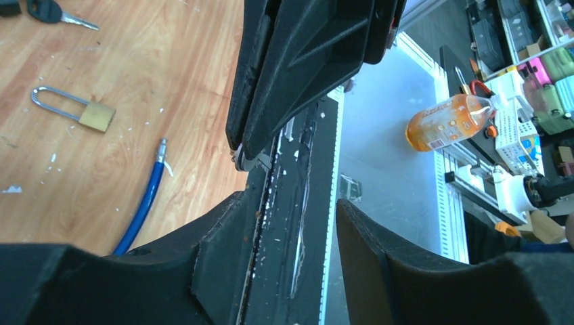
Suppose the image is mirrored top-to-bottom; is the padlock @ (x=98, y=114) then positioned lower in it than the silver key @ (x=68, y=18)? Answer: no
After a horizontal flip of this frame, like a selfie preview, where would the silver key @ (x=68, y=18) appear: left or right? Answer: right
